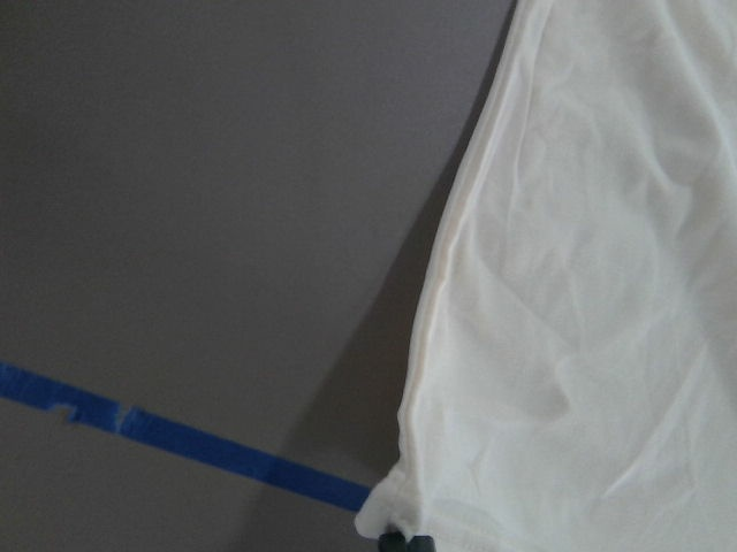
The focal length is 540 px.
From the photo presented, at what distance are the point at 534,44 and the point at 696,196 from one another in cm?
10.2

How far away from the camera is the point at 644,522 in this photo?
0.806ft

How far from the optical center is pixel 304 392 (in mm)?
197

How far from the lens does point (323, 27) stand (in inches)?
7.47

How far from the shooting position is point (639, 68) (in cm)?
23.0

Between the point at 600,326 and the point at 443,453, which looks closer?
the point at 443,453

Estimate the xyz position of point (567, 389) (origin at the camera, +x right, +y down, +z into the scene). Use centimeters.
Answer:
(8.4, 4.7, 22.7)

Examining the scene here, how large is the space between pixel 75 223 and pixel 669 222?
239mm

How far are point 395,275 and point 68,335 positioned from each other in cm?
11.3

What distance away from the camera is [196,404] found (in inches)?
7.32

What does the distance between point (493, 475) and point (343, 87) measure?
0.162 metres

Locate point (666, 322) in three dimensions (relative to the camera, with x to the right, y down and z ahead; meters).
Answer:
(0.136, 0.020, 0.244)

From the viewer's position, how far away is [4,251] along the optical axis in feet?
0.544

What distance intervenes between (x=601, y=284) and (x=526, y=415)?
6.5 centimetres

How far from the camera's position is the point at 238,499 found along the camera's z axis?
0.630ft

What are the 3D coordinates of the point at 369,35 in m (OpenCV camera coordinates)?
(0.000, -0.089, 0.195)

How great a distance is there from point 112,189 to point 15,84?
0.135ft

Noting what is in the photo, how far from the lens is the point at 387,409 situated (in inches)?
8.11

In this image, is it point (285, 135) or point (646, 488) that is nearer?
point (285, 135)

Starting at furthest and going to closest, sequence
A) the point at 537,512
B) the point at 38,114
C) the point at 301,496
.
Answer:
1. the point at 537,512
2. the point at 301,496
3. the point at 38,114

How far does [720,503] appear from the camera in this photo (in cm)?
25.9

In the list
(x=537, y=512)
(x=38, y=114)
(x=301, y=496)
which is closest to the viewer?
(x=38, y=114)

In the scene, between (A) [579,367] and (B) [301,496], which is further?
(A) [579,367]
